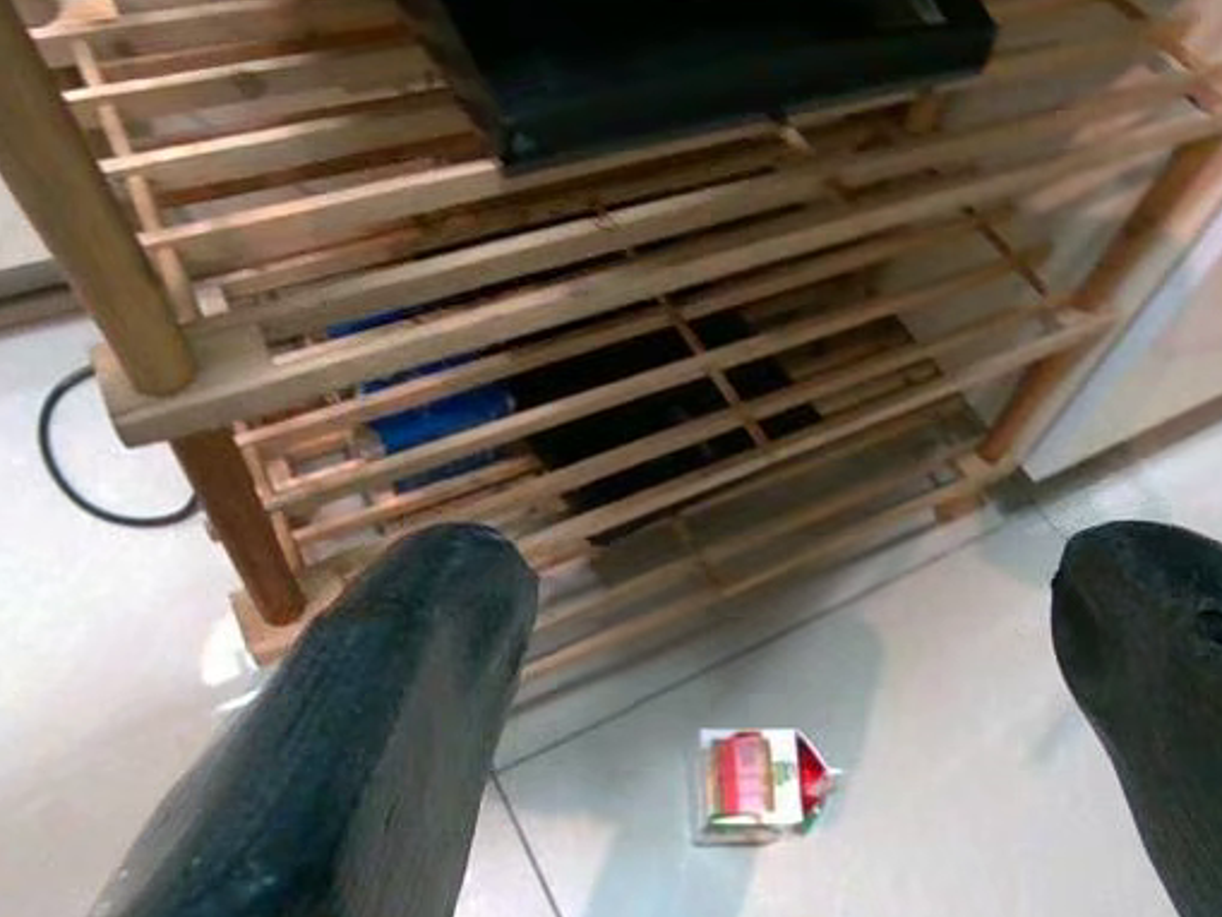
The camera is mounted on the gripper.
What's the distance to the small red-and-white carton at (759, 788) from the camera position?
A: 128 centimetres
B: 69 centimetres
C: 20 centimetres
D: 38 centimetres
B

I'd like to know the width of the small red-and-white carton at (759, 788).
A: 6 centimetres
B: 11 centimetres
C: 3 centimetres
B

